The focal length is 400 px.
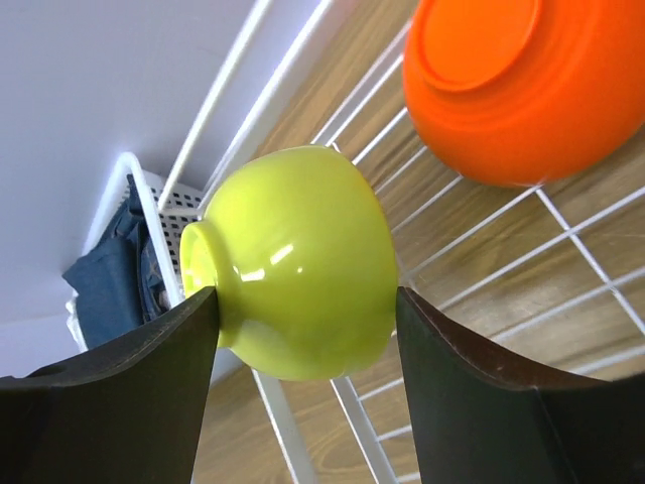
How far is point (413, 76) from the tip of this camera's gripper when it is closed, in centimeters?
10.2

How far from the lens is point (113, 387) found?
72 millimetres

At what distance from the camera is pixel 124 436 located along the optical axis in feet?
0.251

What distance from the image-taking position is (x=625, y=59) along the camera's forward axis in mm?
127

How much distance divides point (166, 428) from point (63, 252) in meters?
0.521

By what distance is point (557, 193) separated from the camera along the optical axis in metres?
0.213

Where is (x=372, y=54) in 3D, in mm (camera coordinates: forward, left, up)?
(299, -36, 146)

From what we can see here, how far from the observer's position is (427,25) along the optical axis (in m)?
0.153

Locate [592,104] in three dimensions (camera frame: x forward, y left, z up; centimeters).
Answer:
(13.4, -9.2, 4.9)

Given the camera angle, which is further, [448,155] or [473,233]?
[473,233]

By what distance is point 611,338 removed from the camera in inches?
7.87

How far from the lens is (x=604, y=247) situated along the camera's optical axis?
0.200 m

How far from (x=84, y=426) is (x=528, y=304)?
0.227 m

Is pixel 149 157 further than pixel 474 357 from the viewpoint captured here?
Yes

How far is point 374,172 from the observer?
303 mm

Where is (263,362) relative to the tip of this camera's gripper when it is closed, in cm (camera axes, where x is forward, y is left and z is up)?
(0.5, 1.8, -2.6)

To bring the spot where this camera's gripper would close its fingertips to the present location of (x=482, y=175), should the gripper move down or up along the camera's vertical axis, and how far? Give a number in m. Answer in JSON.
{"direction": "up", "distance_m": 0.051}

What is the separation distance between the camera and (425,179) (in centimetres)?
27.2

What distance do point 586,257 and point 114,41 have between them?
356 millimetres

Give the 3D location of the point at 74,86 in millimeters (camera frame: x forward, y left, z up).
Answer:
(321, 207, 132)

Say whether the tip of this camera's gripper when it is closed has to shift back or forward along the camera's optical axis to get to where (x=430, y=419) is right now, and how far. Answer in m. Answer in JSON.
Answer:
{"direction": "back", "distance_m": 0.051}

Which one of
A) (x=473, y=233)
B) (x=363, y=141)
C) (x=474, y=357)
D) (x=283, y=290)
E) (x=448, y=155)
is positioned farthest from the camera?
(x=363, y=141)

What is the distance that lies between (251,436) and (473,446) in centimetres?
43.9

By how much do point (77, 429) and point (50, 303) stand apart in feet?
2.221

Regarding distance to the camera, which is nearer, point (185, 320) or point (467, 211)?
point (185, 320)

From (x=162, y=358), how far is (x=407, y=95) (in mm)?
150

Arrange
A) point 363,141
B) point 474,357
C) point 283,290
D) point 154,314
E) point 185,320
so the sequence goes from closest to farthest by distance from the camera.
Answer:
point 474,357 < point 185,320 < point 283,290 < point 363,141 < point 154,314
